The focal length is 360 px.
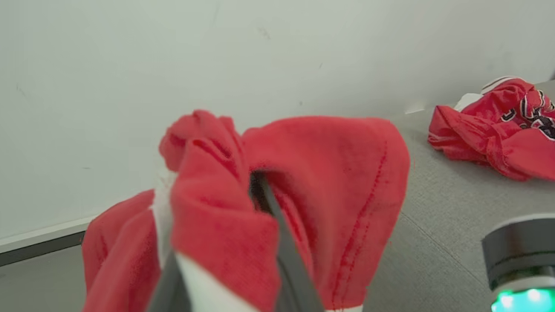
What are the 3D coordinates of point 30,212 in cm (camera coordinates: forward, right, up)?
(63.5, -47.0, -11.1)

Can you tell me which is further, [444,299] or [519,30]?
[519,30]

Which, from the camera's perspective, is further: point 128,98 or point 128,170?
point 128,170

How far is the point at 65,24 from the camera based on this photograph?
19.44 inches

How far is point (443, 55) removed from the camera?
3.559ft

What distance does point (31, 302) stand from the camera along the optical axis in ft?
2.033

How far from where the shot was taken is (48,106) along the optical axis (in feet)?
1.789

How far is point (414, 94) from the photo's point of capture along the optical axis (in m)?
1.118

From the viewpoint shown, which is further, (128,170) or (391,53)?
(391,53)

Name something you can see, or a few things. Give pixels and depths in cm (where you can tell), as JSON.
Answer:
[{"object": "seat", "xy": [461, 277], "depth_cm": 46.9}, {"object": "garment", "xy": [342, 189]}]

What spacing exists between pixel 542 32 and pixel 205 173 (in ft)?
5.291

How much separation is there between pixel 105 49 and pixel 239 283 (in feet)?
1.914

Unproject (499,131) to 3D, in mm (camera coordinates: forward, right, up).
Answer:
(547, 306, 35)

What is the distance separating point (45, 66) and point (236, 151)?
1.821 ft

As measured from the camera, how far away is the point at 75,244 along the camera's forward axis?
728 millimetres

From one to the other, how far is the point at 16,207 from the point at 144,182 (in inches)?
9.62

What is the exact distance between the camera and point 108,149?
0.654 metres

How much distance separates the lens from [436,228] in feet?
1.658
